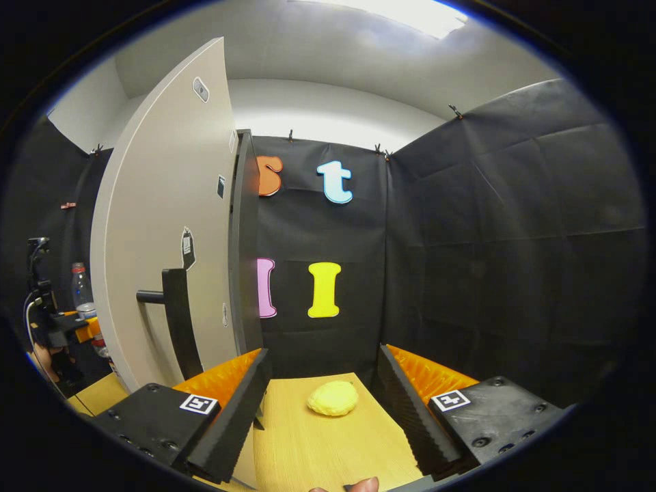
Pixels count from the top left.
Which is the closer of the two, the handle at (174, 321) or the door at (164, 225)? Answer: The handle.
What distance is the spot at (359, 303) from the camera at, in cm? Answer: 94.4 cm.
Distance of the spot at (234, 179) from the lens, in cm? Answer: 37.3 cm.
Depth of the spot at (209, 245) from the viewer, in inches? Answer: 10.2 in.
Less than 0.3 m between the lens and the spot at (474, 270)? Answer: Nope.
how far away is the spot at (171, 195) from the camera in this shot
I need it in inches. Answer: 5.8 in.
